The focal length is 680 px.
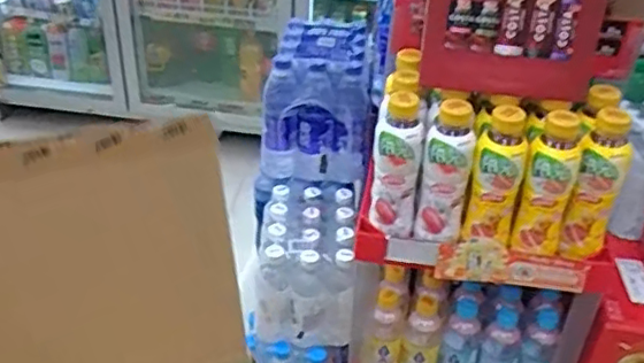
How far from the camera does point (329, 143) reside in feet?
3.975

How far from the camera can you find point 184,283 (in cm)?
56.2

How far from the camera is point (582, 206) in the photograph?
34.75 inches

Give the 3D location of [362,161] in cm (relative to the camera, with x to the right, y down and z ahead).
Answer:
(7.4, -3.6, 122.7)

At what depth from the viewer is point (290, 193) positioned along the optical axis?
121.8 cm

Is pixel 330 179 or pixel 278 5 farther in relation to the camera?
pixel 278 5

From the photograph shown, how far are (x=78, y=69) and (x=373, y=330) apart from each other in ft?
6.365

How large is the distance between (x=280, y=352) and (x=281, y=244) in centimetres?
18.7

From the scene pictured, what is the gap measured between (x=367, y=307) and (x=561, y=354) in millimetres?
299

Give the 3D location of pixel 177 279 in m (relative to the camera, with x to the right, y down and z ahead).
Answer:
(-0.119, 0.081, 0.559)

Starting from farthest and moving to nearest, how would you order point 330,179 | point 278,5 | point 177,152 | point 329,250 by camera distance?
point 278,5 > point 330,179 > point 329,250 > point 177,152

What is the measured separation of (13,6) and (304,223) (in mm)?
1673

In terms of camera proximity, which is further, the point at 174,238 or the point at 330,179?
the point at 330,179

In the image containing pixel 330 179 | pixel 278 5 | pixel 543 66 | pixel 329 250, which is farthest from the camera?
pixel 278 5

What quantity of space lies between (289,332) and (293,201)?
23.1 cm

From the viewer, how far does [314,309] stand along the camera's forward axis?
1102 millimetres

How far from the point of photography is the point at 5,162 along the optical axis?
498 mm

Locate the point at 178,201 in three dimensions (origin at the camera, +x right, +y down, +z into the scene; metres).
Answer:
(-0.115, 0.016, 0.543)

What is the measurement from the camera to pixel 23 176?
0.502 m

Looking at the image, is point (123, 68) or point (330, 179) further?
point (123, 68)

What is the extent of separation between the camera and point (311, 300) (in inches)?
43.15

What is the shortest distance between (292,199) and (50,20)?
5.158 feet

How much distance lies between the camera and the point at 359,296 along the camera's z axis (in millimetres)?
1071
